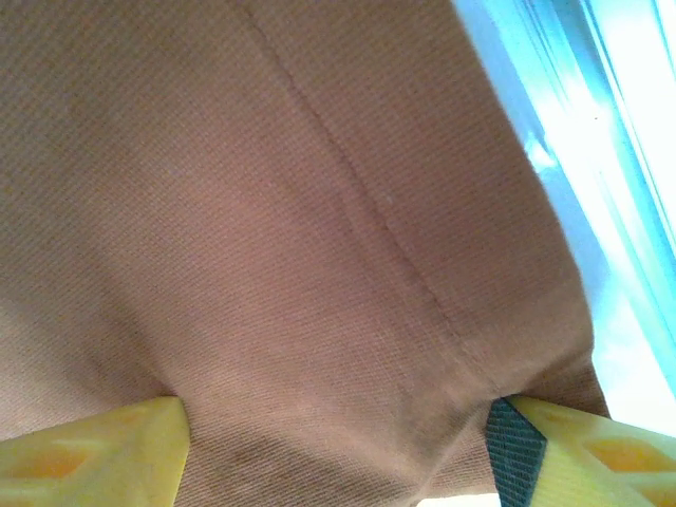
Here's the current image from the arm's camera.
sensor-to-long pants located at column 264, row 211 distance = 0.072 metres
nearest pick (the point at column 402, row 202, the point at column 345, row 432) = The point at column 402, row 202
distance from camera to the point at column 551, row 213 = 0.071 metres
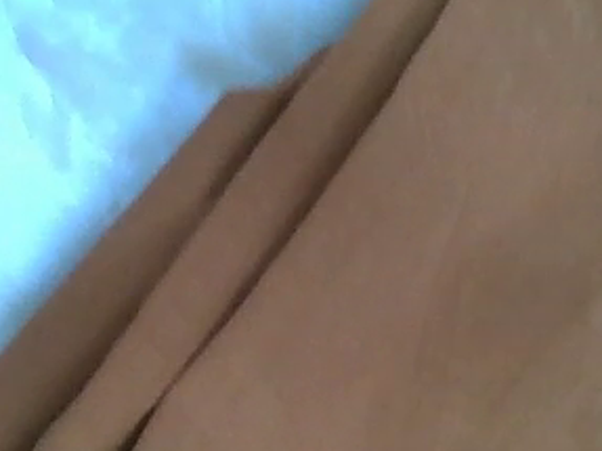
sensor-to-stacked legs located at column 395, row 389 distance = 0.301 metres
nearest pick (the point at column 594, row 30, the point at column 487, row 382) = The point at column 487, row 382
distance from camera to the point at column 447, row 15 = 0.338 metres
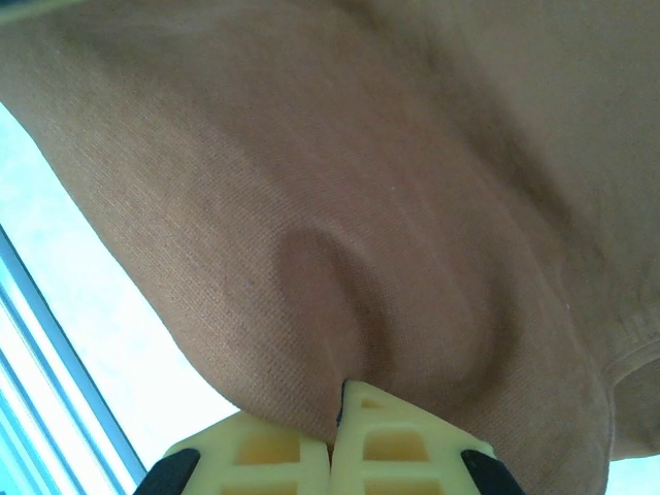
sensor-to-point at column 444, row 43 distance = 0.152 metres
distance from camera to the point at column 136, row 339 = 0.225 metres
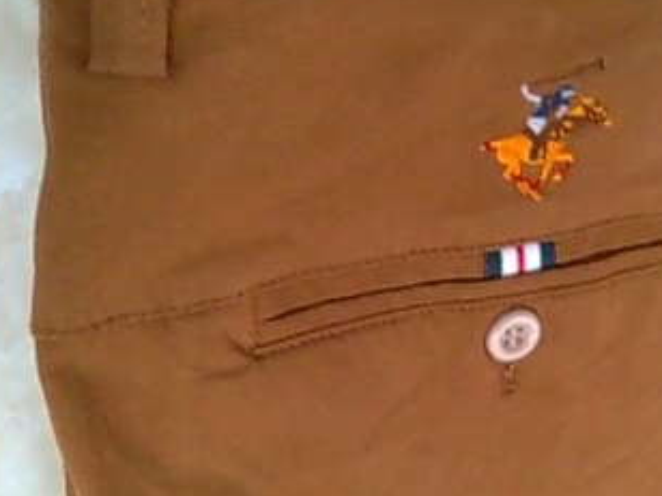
sensor-to-point at column 355, row 196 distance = 0.182 metres
distance from camera to the embroidered rider logo located at column 549, row 144 = 0.193 metres
